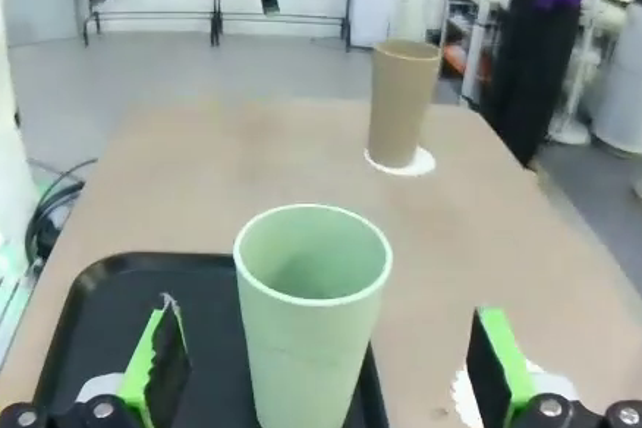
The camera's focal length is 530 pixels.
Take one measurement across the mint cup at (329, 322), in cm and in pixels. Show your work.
Real size: about 7.4 cm
Edges: (244, 333), (377, 317)
Size in the image = sqrt((377 - 244)^2 + (333 - 317)^2) = 134 px
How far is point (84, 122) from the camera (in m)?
2.589
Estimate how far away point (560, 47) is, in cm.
199.5
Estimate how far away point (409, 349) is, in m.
0.433
